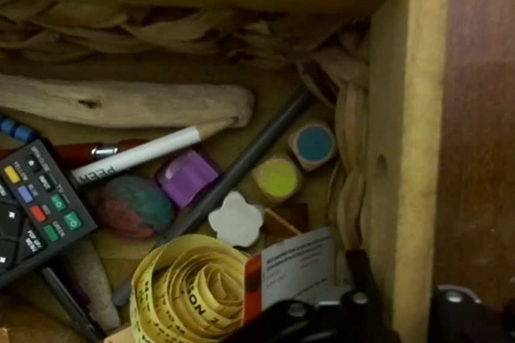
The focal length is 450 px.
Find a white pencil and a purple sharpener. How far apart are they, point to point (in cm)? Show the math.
White pencil: at (190, 135), depth ~ 20.8 cm
Purple sharpener: at (190, 172), depth ~ 21.1 cm
Gap across the image ~ 1.7 cm
Depth gap = 21.1 - 20.8 = 0.3 cm
Distance = sqrt(gap across the image**2 + depth gap**2) = sqrt(1.7**2 + 0.3**2) = 1.7 cm
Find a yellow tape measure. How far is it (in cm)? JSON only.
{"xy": [186, 280], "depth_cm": 19.7}
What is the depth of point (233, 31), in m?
0.175
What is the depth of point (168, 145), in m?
0.208
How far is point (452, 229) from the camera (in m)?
0.247
